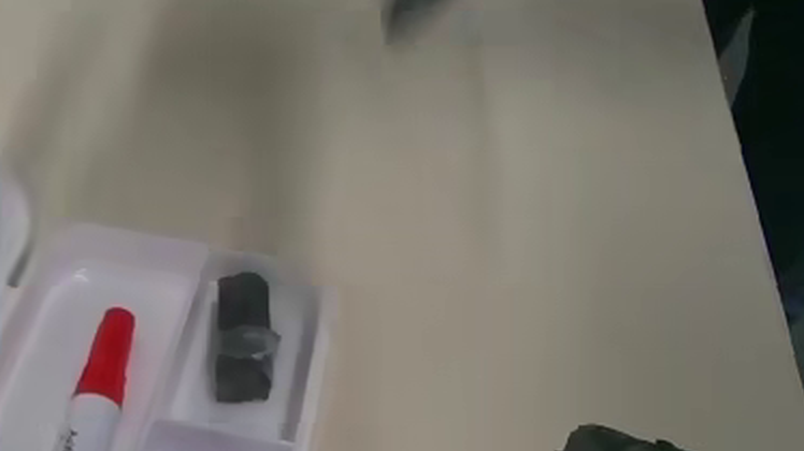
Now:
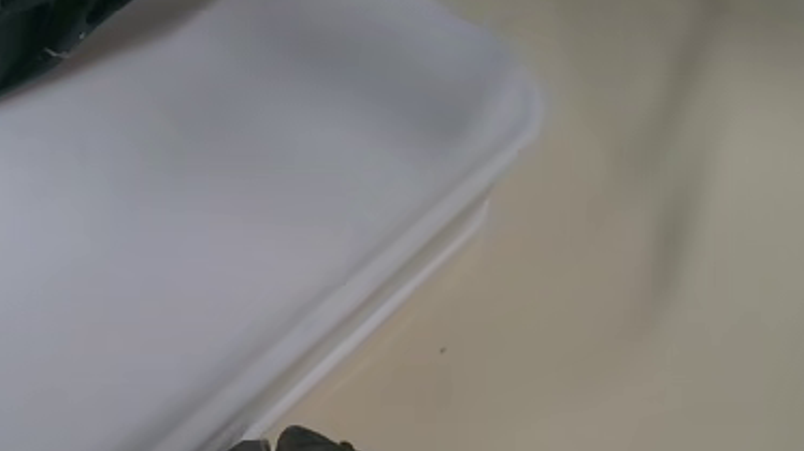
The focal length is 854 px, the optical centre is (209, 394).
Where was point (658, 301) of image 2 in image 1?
[475, 340]
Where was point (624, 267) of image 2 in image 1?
[447, 327]
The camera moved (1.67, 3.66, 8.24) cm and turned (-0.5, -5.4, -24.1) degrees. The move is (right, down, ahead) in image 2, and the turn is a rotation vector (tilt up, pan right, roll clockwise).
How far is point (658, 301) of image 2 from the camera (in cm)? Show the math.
Match in image 1: (475, 340)
Lens distortion: small
Corrected for the turn = (475, 340) rotated by (0.5, 5.4, 24.1) degrees = (564, 465)
Parallax in y = 465 - 301 = 164 px
Pixels from centre = 465 - 394 = 71 px
Depth = (focal length · move down - pixels from centre · move ahead) / parallax = (854 · 3.66 - 71 · 8.24) / 164 = (3125.64 - 585.04) / 164 = 2540.6 / 164 = 15.5 cm
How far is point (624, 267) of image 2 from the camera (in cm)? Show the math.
Match in image 1: (447, 327)
Lens distortion: small
Corrected for the turn = (447, 327) rotated by (0.5, 5.4, 24.1) degrees = (543, 441)
Parallax in y = 441 - 267 = 174 px
Pixels from centre = 441 - 394 = 47 px
Depth = (focal length · move down - pixels from centre · move ahead) / parallax = (854 · 3.66 - 47 · 8.24) / 174 = (3125.64 - 387.28) / 174 = 2738.36 / 174 = 15.7 cm
